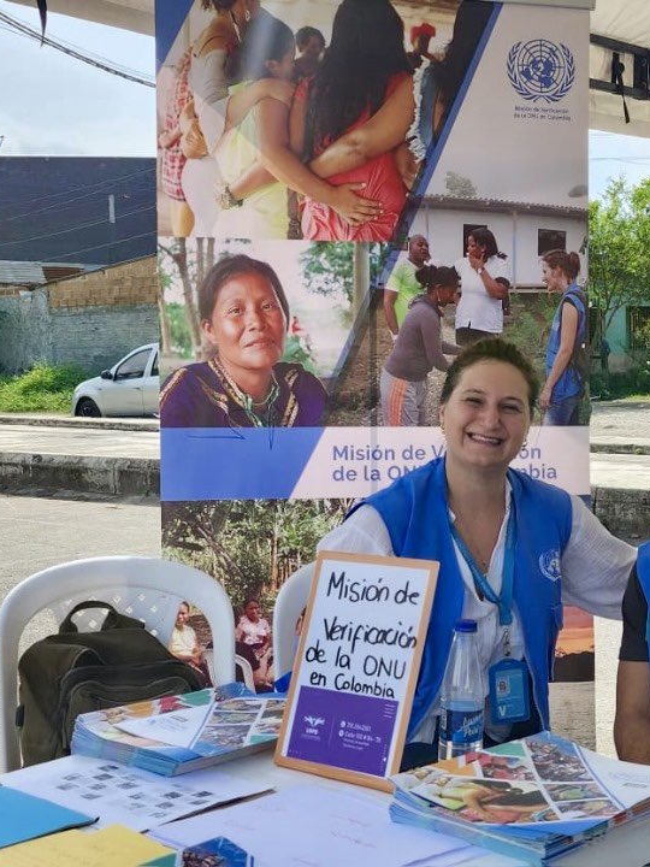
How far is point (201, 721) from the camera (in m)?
2.354
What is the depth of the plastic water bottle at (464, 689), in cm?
237.3
